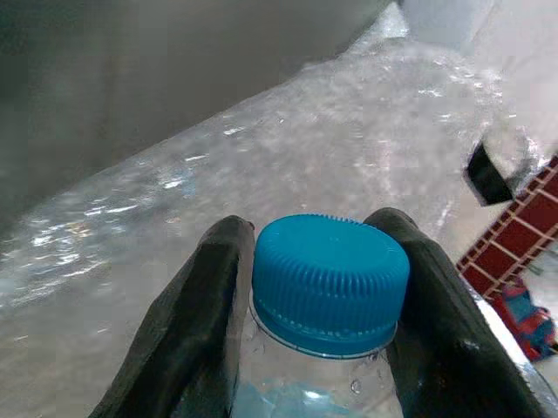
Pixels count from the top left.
Q1. For a 0.074 metres opening, is the blue cap near [330, 276] narrow enough?
A1. Yes.

